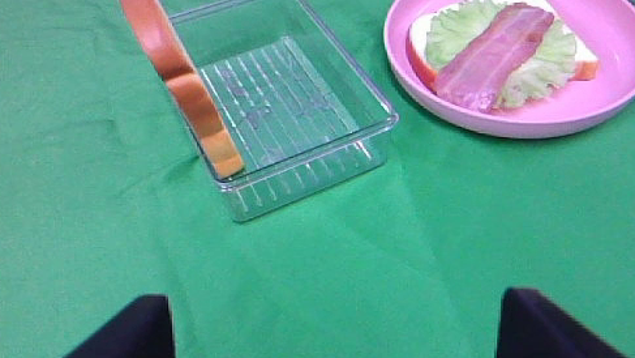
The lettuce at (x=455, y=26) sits 44 cm from the gripper's fingertips.
